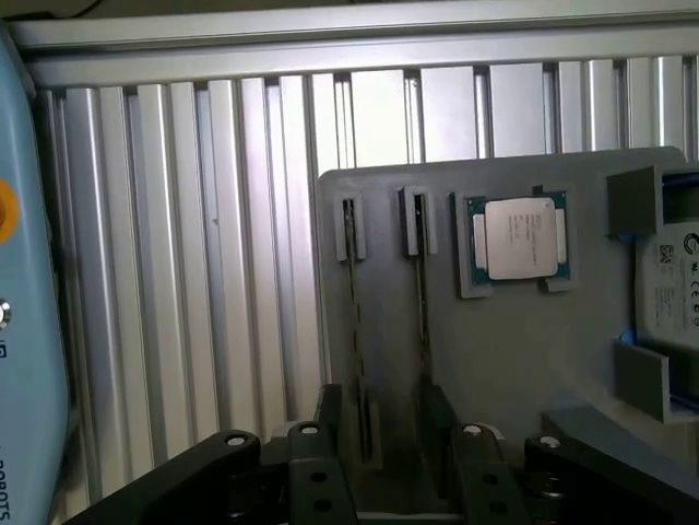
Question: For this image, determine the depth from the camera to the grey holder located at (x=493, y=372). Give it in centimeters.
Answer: 24.3 centimeters.

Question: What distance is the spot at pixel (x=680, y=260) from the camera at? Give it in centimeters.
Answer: 20.3 centimeters.

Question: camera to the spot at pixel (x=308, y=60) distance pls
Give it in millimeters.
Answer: 245 millimeters.

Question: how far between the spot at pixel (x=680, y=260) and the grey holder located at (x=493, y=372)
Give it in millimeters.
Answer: 107 millimeters.

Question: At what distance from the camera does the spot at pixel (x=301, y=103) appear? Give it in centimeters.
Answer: 24.7 centimeters.

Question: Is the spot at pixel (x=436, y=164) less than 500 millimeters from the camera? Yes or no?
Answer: Yes.

